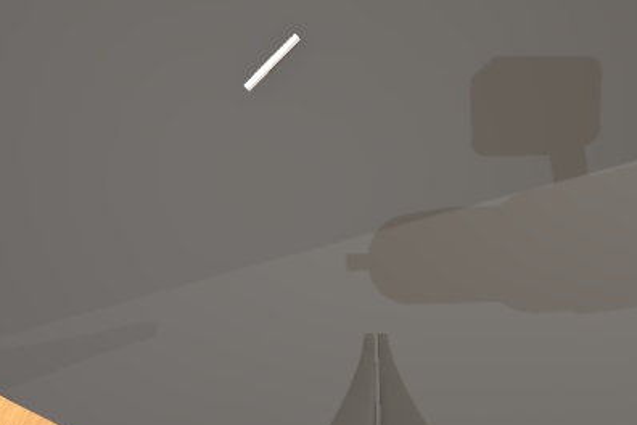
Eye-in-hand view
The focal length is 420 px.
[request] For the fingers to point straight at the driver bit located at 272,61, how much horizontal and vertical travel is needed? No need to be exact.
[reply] Left: 5 centimetres; up: 10 centimetres
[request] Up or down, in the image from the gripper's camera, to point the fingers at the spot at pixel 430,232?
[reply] Up
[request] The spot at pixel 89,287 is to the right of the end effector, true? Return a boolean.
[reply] False
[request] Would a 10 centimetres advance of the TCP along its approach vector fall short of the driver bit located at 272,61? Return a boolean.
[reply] False
